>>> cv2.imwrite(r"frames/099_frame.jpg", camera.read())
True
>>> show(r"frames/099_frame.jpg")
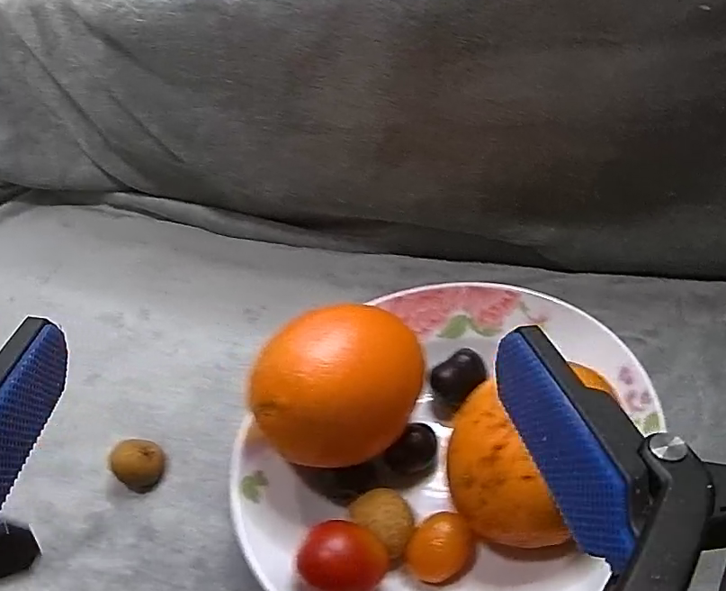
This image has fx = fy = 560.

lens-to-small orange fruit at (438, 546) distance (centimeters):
19.6
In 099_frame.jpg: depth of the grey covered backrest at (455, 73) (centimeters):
23.9
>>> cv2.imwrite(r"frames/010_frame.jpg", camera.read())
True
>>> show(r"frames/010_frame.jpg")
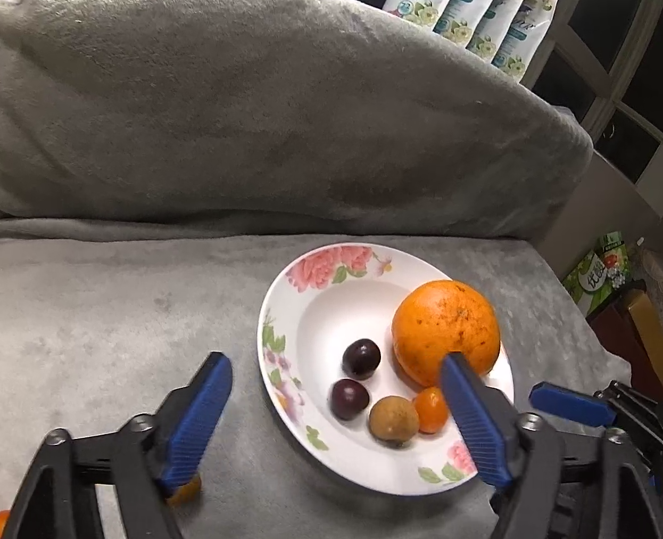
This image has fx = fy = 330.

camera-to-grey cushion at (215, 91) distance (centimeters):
16.4
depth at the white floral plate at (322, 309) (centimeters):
21.7
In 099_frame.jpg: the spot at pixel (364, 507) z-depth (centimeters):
21.1
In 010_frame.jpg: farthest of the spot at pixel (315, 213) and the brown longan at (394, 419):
spot at pixel (315, 213)
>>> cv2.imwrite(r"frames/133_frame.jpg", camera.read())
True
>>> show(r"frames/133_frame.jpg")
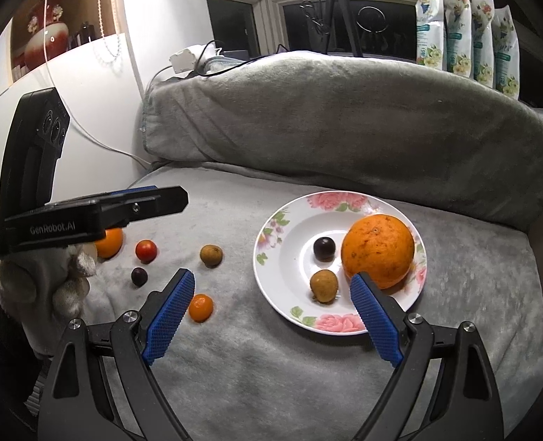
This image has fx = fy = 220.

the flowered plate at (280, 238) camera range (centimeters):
24.0
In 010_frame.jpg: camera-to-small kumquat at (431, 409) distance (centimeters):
17.5
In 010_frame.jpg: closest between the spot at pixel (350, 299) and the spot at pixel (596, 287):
spot at pixel (350, 299)
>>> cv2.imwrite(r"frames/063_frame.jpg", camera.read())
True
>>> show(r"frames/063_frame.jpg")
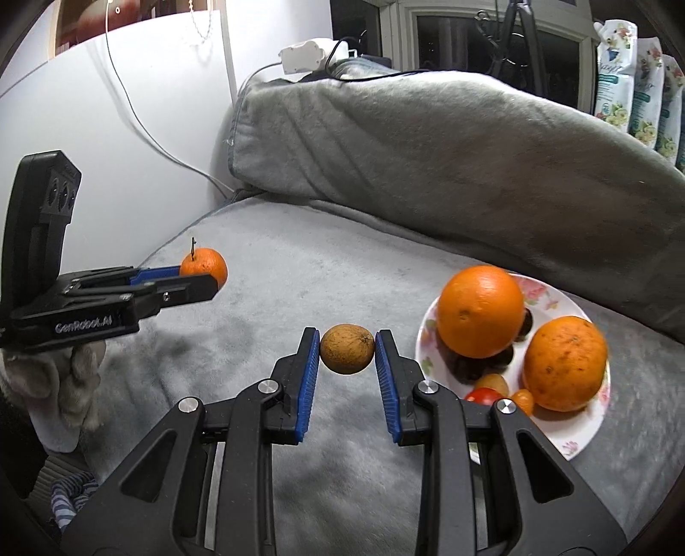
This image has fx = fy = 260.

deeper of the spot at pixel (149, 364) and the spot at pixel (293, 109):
spot at pixel (293, 109)
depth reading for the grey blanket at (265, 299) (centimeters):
26.3
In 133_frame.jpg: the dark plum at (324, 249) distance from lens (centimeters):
22.1
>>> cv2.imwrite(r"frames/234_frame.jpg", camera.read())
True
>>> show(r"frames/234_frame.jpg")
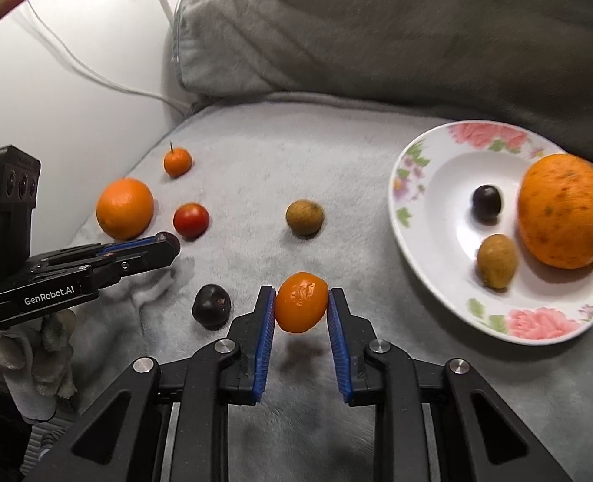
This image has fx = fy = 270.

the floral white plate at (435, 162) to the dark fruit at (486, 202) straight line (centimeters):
5.0
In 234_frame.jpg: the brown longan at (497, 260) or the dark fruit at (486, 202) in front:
brown longan
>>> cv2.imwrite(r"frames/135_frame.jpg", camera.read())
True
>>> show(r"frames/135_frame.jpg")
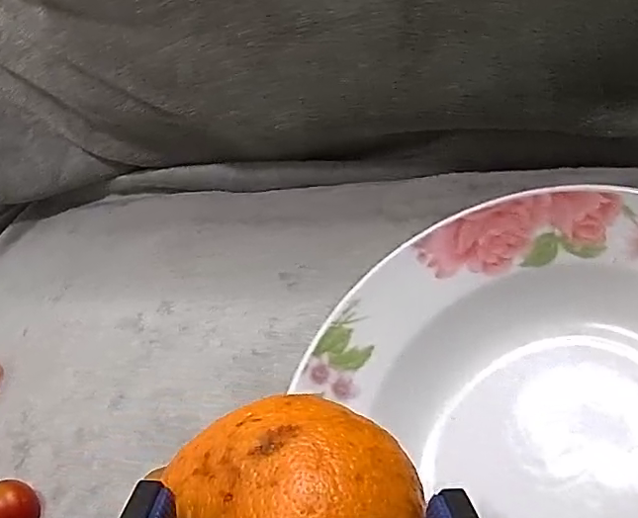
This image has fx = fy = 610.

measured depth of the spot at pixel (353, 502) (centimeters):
10.8
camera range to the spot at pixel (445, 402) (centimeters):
20.3
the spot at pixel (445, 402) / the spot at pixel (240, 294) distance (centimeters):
12.7
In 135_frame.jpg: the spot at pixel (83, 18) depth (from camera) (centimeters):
28.3
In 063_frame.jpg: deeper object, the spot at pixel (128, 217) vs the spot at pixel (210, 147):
spot at pixel (210, 147)
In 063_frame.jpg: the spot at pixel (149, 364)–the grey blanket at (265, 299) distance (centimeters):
14.5
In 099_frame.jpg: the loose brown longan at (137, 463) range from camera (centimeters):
24.4
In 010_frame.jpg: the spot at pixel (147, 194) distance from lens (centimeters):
20.2
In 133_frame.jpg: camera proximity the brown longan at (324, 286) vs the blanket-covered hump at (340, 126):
brown longan
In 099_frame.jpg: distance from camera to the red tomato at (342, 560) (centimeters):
17.9
